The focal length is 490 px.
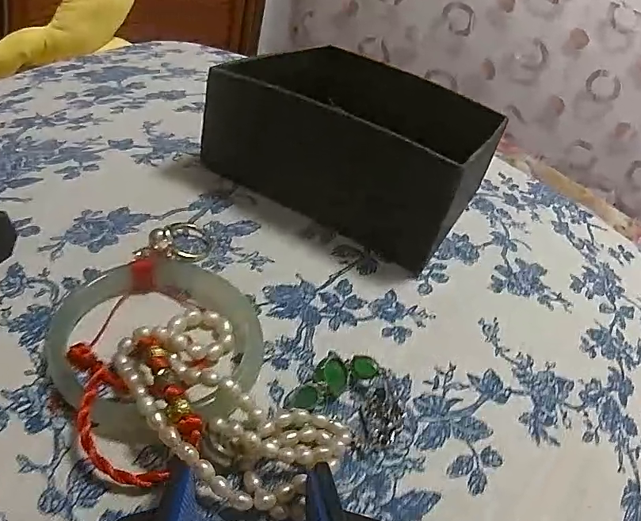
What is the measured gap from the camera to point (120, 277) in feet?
0.557

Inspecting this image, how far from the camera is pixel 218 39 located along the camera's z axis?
1265 millimetres

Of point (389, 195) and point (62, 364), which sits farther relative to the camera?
point (389, 195)

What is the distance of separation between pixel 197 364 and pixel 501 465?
108mm

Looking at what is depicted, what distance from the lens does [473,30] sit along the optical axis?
184.6 cm

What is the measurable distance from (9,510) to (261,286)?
0.122 m

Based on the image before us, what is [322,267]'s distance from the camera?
0.683 feet

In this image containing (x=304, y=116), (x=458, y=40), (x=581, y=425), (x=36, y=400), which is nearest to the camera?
(x=36, y=400)

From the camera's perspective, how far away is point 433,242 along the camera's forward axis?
208mm

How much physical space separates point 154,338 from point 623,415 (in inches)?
7.84

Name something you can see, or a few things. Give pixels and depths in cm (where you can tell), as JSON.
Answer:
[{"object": "red cord", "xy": [85, 433]}, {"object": "white pearl strand", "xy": [253, 438]}, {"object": "pale jade bangle", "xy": [75, 331]}, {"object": "black open box", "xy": [345, 140], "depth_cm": 20.5}]

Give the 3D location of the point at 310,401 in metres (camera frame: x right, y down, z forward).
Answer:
(-0.003, 0.044, 0.149)

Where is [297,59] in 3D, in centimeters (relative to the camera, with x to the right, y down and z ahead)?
(-1.0, -12.5, 28.6)

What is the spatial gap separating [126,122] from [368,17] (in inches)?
80.74

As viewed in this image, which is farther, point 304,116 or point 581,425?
point 304,116

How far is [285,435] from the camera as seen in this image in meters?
0.130

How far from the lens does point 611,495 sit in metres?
0.148

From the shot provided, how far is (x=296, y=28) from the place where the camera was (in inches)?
87.22
